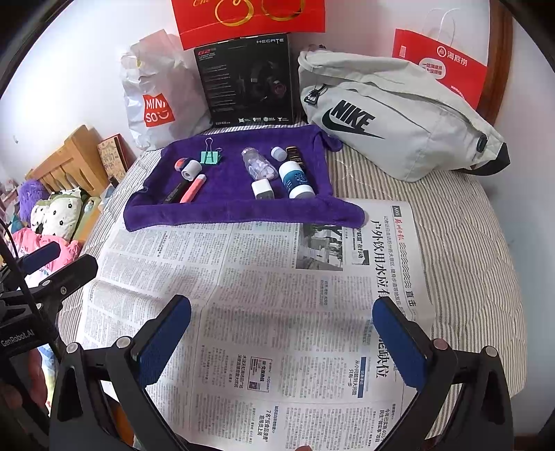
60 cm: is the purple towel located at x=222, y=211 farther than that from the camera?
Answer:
Nope
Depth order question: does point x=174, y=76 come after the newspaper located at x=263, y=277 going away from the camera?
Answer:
Yep
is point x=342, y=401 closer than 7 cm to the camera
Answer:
Nope
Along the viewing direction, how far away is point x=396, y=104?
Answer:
Estimated at 26.6 cm.
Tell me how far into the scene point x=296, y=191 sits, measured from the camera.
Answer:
29.1 cm from the camera.
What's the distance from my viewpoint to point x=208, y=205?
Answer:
29.5 cm.
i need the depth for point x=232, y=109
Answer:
It's about 45.0 cm away.
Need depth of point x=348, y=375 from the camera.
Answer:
Its depth is about 18.9 cm.
